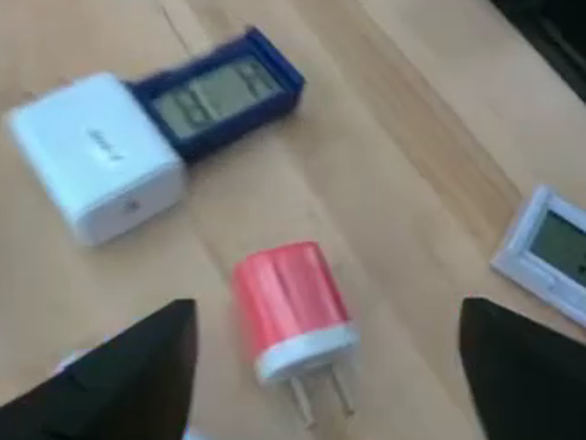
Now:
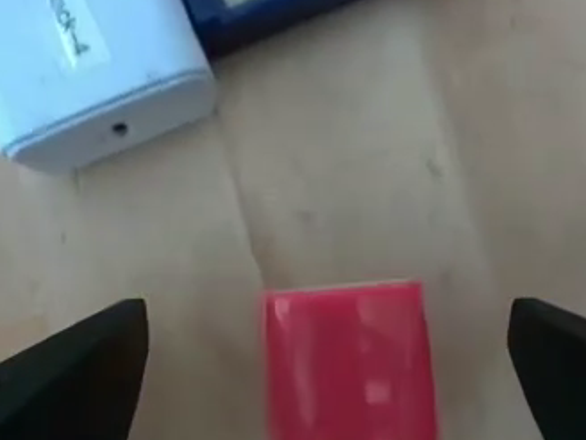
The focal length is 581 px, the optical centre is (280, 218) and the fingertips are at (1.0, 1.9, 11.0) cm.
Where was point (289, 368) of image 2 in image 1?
[257, 285]
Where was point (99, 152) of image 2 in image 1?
[124, 226]
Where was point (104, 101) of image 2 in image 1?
[133, 180]
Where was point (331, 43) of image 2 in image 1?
[241, 161]
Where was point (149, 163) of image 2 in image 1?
[148, 236]
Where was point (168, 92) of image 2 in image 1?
[165, 174]
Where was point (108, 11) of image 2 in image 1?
[127, 139]
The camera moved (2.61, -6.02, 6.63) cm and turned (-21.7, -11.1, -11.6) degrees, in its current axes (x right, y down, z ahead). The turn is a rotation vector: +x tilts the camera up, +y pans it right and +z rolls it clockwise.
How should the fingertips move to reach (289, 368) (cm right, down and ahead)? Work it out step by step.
In image 1: (257, 285)
Lens distortion: small
Without the rotation = (257, 285) rotated by (21.7, 11.1, 11.6) degrees = (381, 67)
Disparity in y = 67 − 368 = -301 px
Pixels from centre = 67 − 218 = -151 px
Depth = (focal length × move down − pixels from centre × move ahead) ÷ disparity = (581 × (-6.02) − (-151) × 6.63) ÷ (-301) = (-3497.62 − (-1001.13)) ÷ (-301) = -2496.49 ÷ (-301) = 8.3 cm
Right of the camera = (x − centre x) × depth ÷ focal length = (289 − 280) × 8.3 ÷ 581 = 0.1 cm
Down from the camera = (y − centre y) × depth ÷ focal length = (368 − 218) × 8.3 ÷ 581 = 2.1 cm
Offset = (right, down, depth) − fingertips = (0.1, 2.1, 8.3) − (1.0, 1.9, 11.0) = (-0.9, 0.2, -2.7) cm
Between the fingers? maybe
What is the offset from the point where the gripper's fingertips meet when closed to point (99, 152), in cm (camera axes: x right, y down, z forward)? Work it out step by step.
In image 1: (124, 226)
Lens distortion: small
Without the rotation = (124, 226) rotated by (21.7, 11.1, 11.6) degrees = (258, -22)
Disparity in y = -22 − 152 = -174 px
Pixels from centre = -22 − 218 = -240 px
Depth = (focal length × move down − pixels from centre × move ahead) ÷ disparity = (581 × (-6.02) − (-240) × 6.63) ÷ (-174) = (-3497.62 − (-1591.2)) ÷ (-174) = -1906.42 ÷ (-174) = 11.0 cm
Right of the camera = (x − centre x) × depth ÷ focal length = (99 − 280) × 11.0 ÷ 581 = -3.4 cm
Down from the camera = (y − centre y) × depth ÷ focal length = (152 − 218) × 11.0 ÷ 581 = -1.2 cm
Offset = (right, down, depth) − fingertips = (-3.4, -1.2, 11.0) − (1.0, 1.9, 11.0) = (-4.4, -3.1, 0.0) cm
Between the fingers? no
